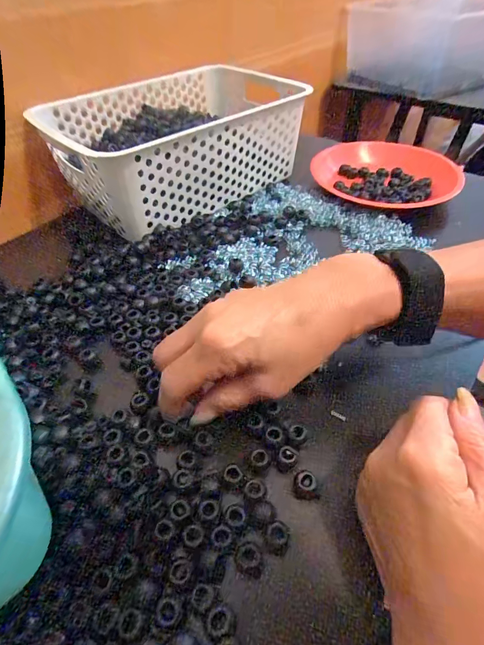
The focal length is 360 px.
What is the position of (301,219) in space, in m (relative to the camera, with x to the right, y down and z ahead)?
(0.073, -0.126, 0.437)

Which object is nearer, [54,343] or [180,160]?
[54,343]

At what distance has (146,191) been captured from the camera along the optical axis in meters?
0.380

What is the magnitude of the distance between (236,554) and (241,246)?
0.297 meters

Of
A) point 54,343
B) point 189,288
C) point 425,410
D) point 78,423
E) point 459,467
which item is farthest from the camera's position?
point 189,288

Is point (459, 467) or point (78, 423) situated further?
point (78, 423)

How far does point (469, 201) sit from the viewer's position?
1.725 feet

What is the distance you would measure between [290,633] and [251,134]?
1.493ft

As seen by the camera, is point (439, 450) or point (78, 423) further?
point (78, 423)

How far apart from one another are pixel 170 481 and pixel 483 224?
1.909ft

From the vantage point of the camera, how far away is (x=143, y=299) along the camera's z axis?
34.8 centimetres

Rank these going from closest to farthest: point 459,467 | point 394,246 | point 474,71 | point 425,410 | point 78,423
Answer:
point 459,467
point 425,410
point 78,423
point 394,246
point 474,71

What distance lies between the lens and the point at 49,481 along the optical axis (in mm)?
222

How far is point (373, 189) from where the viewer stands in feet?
1.543

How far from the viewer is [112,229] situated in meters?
0.435

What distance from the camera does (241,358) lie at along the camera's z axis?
198 millimetres

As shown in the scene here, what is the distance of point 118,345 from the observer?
310 mm

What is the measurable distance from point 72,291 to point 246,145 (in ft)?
0.864

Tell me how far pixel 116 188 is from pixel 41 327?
0.519ft

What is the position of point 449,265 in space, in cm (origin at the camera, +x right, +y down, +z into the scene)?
(12.8, -3.5, 22.1)

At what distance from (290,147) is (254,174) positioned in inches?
2.88

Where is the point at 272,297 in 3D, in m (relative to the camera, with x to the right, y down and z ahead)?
(0.018, -0.015, 0.216)

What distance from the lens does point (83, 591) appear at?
18.8 centimetres
